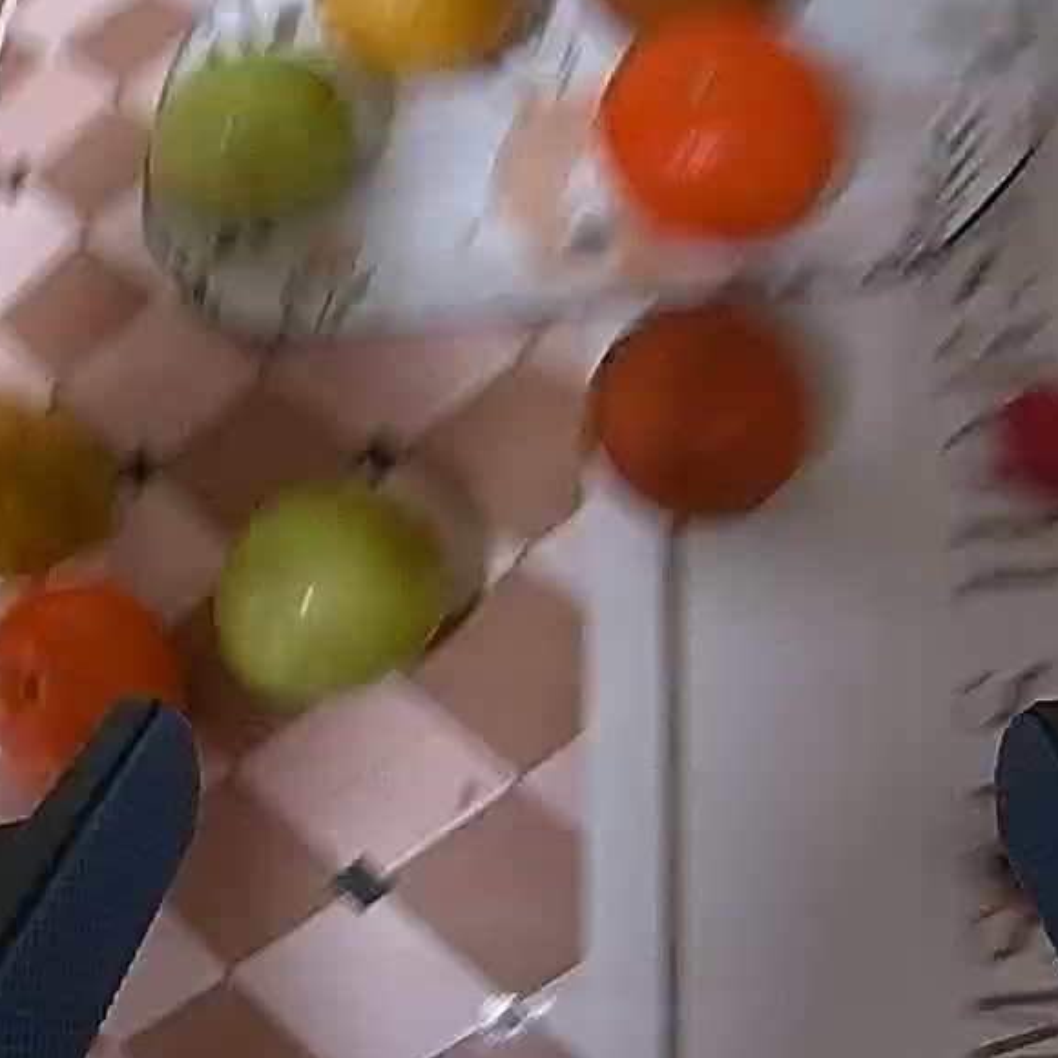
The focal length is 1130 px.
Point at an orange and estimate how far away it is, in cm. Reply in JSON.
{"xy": [715, 117], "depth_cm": 26.9}
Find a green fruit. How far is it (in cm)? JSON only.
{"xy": [331, 595], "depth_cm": 26.1}
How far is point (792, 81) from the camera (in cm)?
27.0
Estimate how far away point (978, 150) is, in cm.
29.1
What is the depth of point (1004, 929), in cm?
24.4
